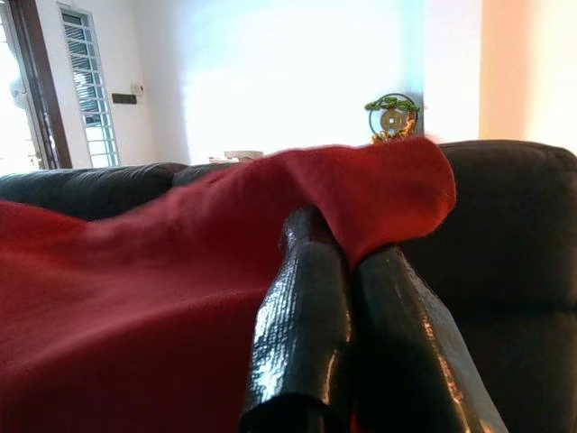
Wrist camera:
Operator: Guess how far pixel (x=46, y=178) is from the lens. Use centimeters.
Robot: 88.6 cm
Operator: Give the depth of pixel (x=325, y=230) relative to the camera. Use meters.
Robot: 0.072 m
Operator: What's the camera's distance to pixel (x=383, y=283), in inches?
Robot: 2.4 in
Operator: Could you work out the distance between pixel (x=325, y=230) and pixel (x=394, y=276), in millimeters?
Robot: 17 mm
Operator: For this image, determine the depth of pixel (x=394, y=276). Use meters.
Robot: 0.062 m
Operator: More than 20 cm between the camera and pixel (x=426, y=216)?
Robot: No
